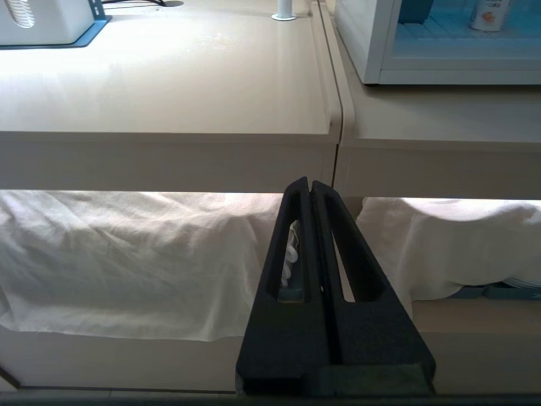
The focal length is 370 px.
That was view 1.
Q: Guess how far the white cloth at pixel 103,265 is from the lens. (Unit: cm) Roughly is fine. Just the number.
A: 80
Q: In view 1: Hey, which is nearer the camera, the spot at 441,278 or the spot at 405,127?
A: spot at 405,127
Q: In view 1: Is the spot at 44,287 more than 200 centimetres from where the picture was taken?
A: No
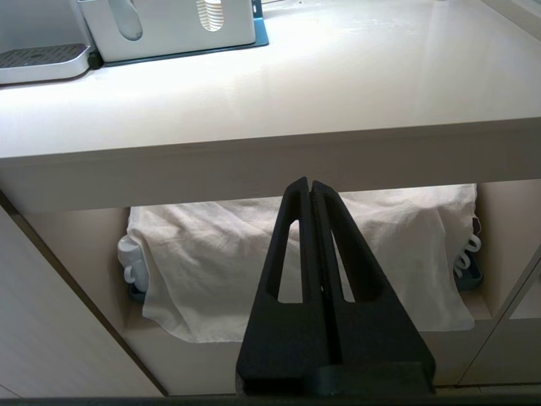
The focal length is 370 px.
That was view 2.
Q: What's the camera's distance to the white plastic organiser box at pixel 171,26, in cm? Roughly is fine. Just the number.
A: 63
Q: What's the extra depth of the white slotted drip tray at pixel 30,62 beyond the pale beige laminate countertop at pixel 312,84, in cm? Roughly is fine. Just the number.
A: 11
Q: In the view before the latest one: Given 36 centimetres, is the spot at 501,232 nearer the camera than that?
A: No
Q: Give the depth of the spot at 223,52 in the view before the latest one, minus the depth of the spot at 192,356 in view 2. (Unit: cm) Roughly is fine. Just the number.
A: -21
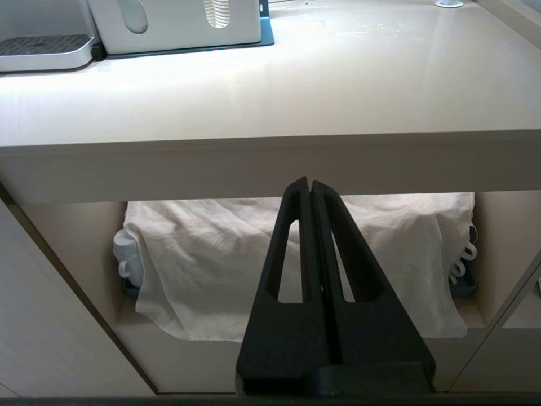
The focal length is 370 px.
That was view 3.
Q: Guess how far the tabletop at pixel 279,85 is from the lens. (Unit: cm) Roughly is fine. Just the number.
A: 54
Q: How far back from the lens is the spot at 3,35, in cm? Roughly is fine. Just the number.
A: 68
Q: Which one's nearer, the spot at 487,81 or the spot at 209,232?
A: spot at 487,81
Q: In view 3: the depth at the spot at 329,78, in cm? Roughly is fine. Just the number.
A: 55
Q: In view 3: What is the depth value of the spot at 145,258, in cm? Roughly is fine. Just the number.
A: 79
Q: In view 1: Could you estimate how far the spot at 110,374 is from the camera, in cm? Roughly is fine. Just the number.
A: 99
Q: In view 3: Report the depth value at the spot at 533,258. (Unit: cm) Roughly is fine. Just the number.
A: 61
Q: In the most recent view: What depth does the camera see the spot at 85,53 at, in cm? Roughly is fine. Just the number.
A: 63
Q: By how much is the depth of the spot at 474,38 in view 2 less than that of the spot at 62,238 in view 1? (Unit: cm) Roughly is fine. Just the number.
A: 20
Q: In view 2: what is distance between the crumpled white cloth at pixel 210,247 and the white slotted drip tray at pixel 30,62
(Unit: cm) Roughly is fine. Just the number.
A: 46
